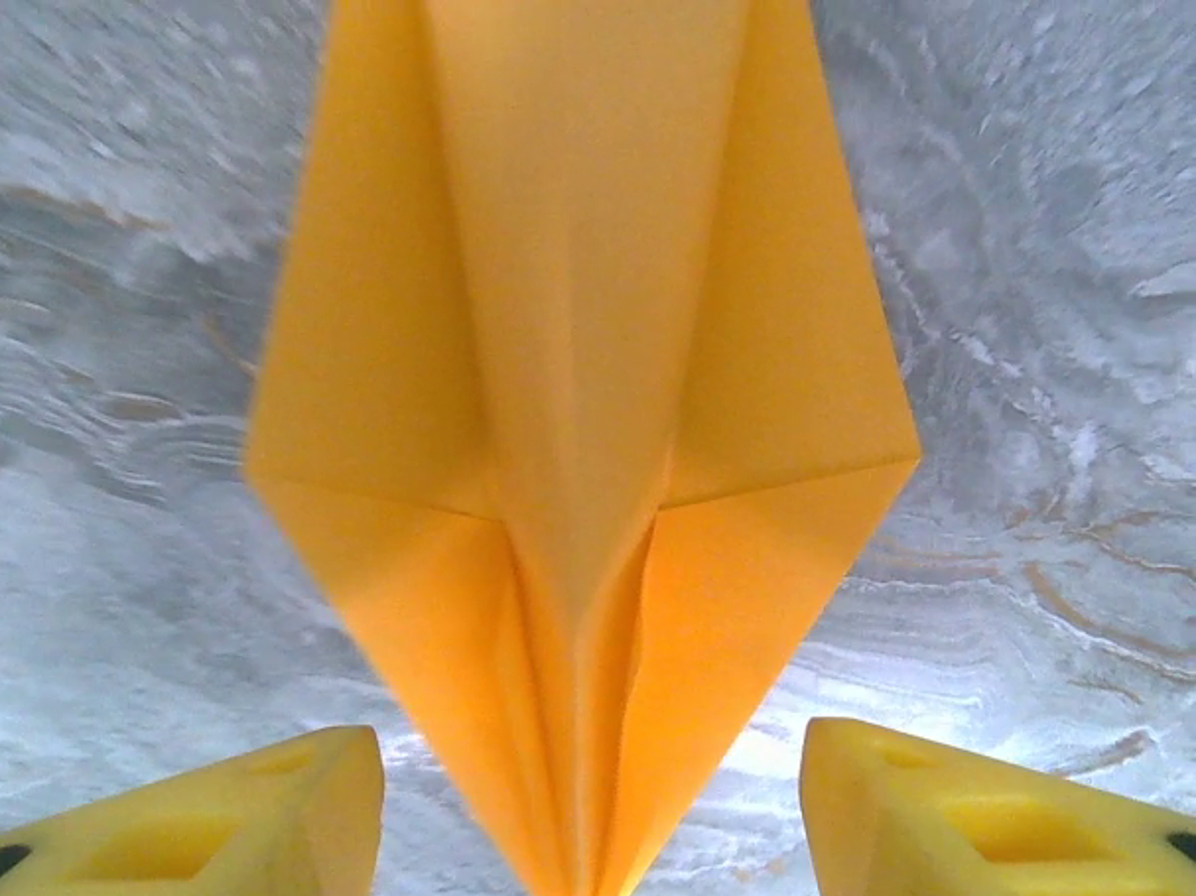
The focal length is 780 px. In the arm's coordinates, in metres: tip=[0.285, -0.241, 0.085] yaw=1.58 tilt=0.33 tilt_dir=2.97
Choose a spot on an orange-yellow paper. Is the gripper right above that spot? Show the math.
Orange-yellow paper: at (586, 438)
Where the gripper would land: (572, 654)
Error right in the picture ≈ 0.002 m
Error up in the picture ≈ 0.037 m
Picture right, in the arm's axes = (cos(yaw), sin(yaw)) = (cos(1.58), sin(1.58)) = (-0.009, 1.000)
Picture up, in the arm's axes = (-sin(yaw), cos(yaw)) = (-1.000, -0.009)
Move = error right × picture right + error up × picture up = 0.002 × (-0.009, 1.000) + 0.037 × (-1.000, -0.009) = (-0.037, 0.002) m
New position = tip + move = (0.285, -0.241) + (-0.037, 0.002) = (0.248, -0.239) m
Length of the move = √((-0.037)² + 0.002²) = 0.037 m
Lined up (within 0.02 m)? 0.037 ≥ 0.02, so no
